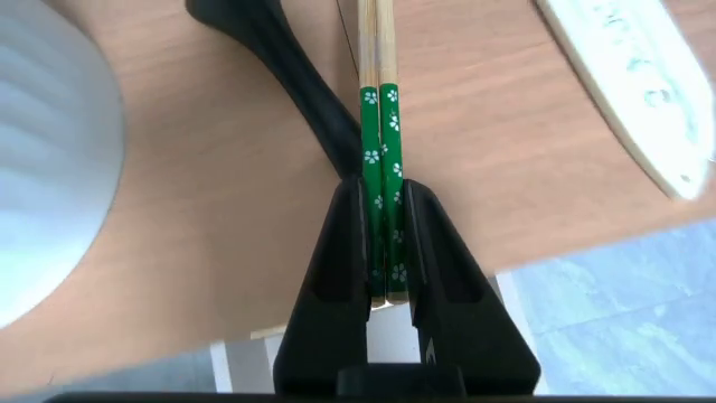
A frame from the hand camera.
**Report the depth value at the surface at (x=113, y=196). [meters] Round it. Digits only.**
0.17

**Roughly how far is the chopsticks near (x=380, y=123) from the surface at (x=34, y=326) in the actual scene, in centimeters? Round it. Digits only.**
17

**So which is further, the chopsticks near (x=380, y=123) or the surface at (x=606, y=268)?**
surface at (x=606, y=268)

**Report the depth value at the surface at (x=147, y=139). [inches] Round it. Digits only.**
7

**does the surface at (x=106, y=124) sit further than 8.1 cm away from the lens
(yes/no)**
yes

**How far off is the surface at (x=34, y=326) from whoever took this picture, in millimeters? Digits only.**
160

